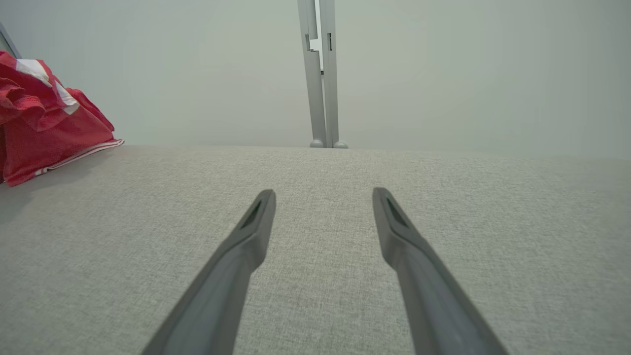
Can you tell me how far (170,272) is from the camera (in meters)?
0.186

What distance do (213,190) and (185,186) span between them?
42 mm

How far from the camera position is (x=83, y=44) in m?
0.687

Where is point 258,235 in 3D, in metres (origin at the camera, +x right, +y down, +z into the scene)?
(-0.019, 0.020, 0.083)

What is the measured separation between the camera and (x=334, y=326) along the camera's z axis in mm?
146

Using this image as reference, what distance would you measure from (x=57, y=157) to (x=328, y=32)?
0.563m

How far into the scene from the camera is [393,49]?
531 mm

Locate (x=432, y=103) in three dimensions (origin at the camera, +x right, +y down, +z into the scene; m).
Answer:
(0.280, -0.176, 0.576)

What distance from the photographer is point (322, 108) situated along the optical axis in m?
0.651

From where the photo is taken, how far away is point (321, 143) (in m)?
0.703

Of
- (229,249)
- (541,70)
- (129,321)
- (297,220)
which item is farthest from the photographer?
(541,70)

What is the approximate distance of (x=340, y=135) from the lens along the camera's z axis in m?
0.671

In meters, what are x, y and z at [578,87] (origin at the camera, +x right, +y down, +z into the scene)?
(0.569, -0.194, 0.495)

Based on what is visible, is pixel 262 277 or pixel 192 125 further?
pixel 192 125

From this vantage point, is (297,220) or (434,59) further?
(434,59)

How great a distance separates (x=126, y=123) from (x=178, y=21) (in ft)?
1.392

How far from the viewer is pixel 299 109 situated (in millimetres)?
665

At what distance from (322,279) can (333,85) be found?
1.732 ft

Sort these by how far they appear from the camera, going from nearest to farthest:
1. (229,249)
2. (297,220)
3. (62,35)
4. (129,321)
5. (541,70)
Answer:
1. (229,249)
2. (129,321)
3. (297,220)
4. (541,70)
5. (62,35)

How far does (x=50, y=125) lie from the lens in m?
0.350

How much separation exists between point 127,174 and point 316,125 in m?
0.460

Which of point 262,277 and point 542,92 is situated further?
point 542,92

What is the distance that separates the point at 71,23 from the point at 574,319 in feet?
3.728
